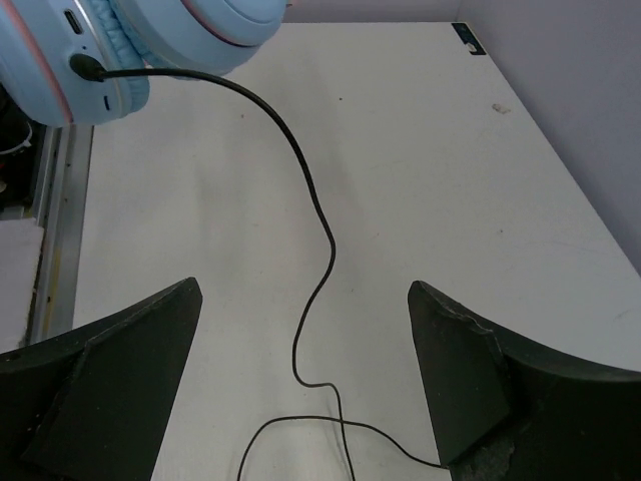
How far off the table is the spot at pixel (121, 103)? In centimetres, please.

About 28.8 cm

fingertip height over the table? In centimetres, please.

About 27.8 cm

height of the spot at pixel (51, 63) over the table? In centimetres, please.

About 30.6 cm

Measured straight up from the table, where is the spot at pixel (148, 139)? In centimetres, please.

About 0.0 cm

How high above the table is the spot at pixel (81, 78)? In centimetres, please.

About 30.0 cm

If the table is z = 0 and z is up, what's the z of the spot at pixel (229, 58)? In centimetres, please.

About 30.4 cm

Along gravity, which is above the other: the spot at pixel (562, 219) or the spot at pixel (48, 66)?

The spot at pixel (48, 66)

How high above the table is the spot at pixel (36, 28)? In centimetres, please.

About 31.7 cm

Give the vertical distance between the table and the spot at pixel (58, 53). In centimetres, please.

About 31.0 cm

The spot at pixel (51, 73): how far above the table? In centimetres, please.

About 30.3 cm

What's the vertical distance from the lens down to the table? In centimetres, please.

About 41.4 cm

